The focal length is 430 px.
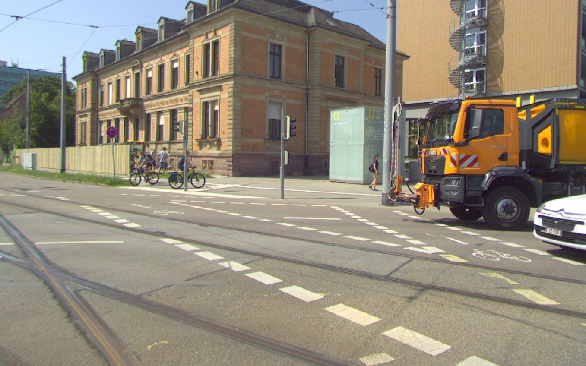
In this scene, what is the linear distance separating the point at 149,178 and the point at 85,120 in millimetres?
34664

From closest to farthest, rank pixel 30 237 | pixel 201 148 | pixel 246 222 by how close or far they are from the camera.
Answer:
pixel 30 237 → pixel 246 222 → pixel 201 148

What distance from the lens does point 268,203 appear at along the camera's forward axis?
48.2 ft

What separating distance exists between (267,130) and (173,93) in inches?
422

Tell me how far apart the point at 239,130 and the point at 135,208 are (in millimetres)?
17351

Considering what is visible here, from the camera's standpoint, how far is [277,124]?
31405 millimetres

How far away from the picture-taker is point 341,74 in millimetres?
34896

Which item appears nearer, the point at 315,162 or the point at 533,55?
the point at 315,162

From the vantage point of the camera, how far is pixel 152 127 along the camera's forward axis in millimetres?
38726

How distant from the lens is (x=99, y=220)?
9318 millimetres

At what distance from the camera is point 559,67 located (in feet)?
129

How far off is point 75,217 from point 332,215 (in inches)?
256

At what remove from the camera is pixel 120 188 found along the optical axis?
1901cm

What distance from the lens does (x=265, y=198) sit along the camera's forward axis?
16.7m

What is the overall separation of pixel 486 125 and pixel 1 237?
38.3ft

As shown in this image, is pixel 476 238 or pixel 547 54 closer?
pixel 476 238

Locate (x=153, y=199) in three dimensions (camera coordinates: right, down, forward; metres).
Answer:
(-4.86, 0.54, 14.58)

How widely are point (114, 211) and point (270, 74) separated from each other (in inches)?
828

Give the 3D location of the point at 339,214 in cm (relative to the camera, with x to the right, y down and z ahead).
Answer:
(127, 83, 1206)

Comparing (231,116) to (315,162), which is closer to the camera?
(231,116)

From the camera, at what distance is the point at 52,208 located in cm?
1093

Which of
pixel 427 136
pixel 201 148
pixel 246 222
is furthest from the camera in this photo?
pixel 201 148

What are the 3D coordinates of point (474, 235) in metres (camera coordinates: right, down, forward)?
(3.68, 1.01, 9.10)
